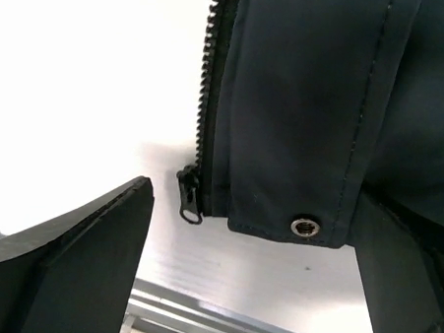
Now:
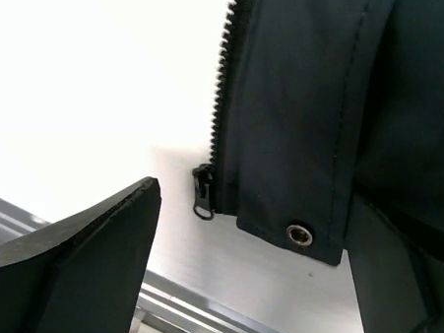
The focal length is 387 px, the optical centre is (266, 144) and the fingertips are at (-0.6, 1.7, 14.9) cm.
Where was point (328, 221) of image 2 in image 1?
[336, 209]
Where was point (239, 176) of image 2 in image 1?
[230, 177]
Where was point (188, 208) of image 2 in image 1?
[174, 212]
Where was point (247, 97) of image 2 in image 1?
[238, 93]
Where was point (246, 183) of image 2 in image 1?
[239, 183]
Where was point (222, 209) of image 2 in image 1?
[211, 212]
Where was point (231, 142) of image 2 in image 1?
[220, 142]
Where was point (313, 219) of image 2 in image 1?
[320, 210]
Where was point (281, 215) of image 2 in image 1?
[283, 211]
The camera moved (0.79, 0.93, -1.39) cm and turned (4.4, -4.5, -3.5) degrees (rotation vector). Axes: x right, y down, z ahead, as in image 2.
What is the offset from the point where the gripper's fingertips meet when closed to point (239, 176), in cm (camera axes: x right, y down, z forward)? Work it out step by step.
In image 1: (230, 177)
Lens distortion: small
With the camera's turn undone = (230, 177) rotated by (-4.4, 4.5, 3.5) degrees = (257, 206)
Parallax in y = 206 − 176 = 30 px
Pixels from centre = 206 − 144 = 62 px
Depth = (focal length × move down − pixels from centre × move ahead) ÷ parallax = (387 × 0.93 − 62 × (-1.39)) ÷ 30 = (359.91 − (-86.18)) ÷ 30 = 446.09 ÷ 30 = 14.9 cm
Right of the camera = (x − centre x) × depth ÷ focal length = (239 − 266) × 14.9 ÷ 387 = -1.0 cm
Down from the camera = (y − centre y) × depth ÷ focal length = (176 − 144) × 14.9 ÷ 387 = 1.2 cm
Offset = (right, down, depth) − fingertips = (-1.0, 1.2, 14.9) − (-0.6, 1.7, 14.9) = (-0.4, -0.5, 0.0) cm
Between the fingers? yes
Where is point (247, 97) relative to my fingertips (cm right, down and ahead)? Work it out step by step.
In image 1: (238, 93)
Lens distortion: small
With the camera's turn undone = (238, 93) rotated by (-4.4, 4.5, 3.5) degrees = (271, 122)
Parallax in y = 122 − 97 = 25 px
Pixels from centre = 122 − 144 = -22 px
Depth = (focal length × move down − pixels from centre × move ahead) ÷ parallax = (387 × 0.93 − (-22) × (-1.39)) ÷ 25 = (359.91 − 30.58) ÷ 25 = 329.33 ÷ 25 = 13.2 cm
Right of the camera = (x − centre x) × depth ÷ focal length = (247 − 266) × 13.2 ÷ 387 = -0.6 cm
Down from the camera = (y − centre y) × depth ÷ focal length = (97 − 144) × 13.2 ÷ 387 = -1.6 cm
Offset = (right, down, depth) − fingertips = (-0.6, -1.6, 13.2) − (-0.6, 1.7, 14.9) = (0.0, -3.3, -1.7) cm
Between the fingers? no
